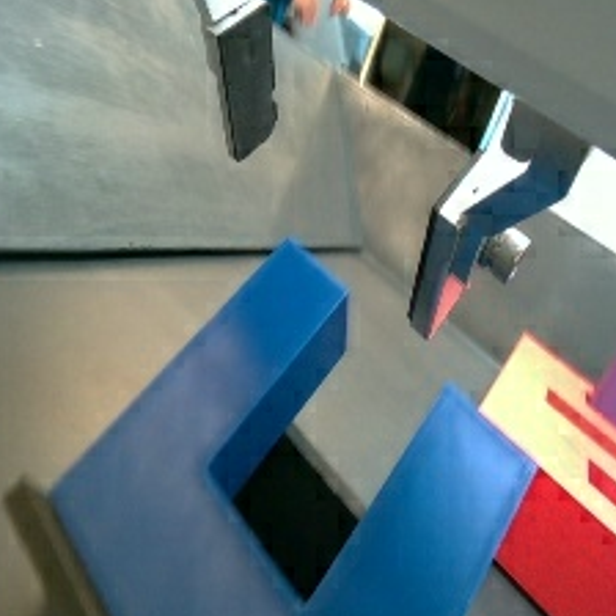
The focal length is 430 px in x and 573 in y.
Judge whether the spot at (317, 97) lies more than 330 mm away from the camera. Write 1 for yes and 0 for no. 1
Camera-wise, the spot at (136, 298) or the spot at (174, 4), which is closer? The spot at (136, 298)
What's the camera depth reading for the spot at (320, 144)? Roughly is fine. 546 mm
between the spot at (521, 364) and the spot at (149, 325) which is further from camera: The spot at (521, 364)
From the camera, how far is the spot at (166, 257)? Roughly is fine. 328 mm
